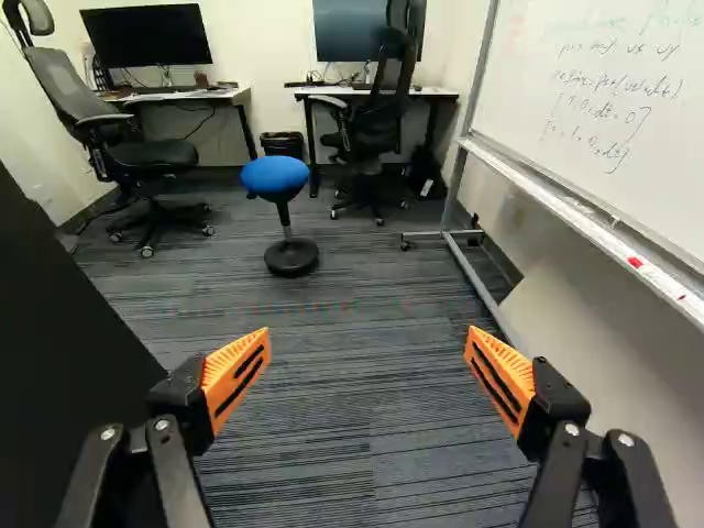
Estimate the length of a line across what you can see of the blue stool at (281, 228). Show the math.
Actual size ≈ 60.3 cm
Edge pixels: (272, 156), (287, 276)
Size in pixels = √((287 − 272)² + (276 − 156)²) = 121 px
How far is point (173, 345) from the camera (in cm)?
115.2
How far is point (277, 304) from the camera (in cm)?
135.0
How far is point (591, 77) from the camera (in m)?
0.657
